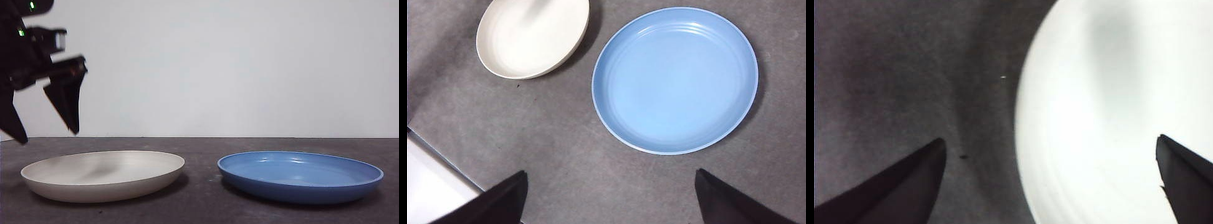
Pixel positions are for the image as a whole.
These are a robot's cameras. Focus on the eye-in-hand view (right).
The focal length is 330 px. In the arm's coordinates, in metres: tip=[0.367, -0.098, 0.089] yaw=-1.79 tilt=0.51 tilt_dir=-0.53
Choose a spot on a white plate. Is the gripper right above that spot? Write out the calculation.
White plate: at (1156, 73)
Spot straight below the gripper: (1039, 135)
Gap right in the image ≈ 0.072 m
Gap up in the image ≈ 0.034 m
Image right, in the arm's axes = (cos(yaw), sin(yaw)) = (cos(-1.79), sin(-1.79)) = (-0.217, -0.976)
Image up, in the arm's axes = (-sin(yaw), cos(yaw)) = (0.976, -0.217)
Move = gap right · image right + gap up · image up = 0.072 · (-0.217, -0.976) + 0.034 · (0.976, -0.217) = (0.018, -0.078) m
Goal = tip + move = (0.367, -0.098) + (0.018, -0.078) = (0.385, -0.176) m
Distance to move = √(0.018² + (-0.078)²) = 0.080 m
Lined up (within 0.02 m)? 0.080 ≥ 0.02, so no
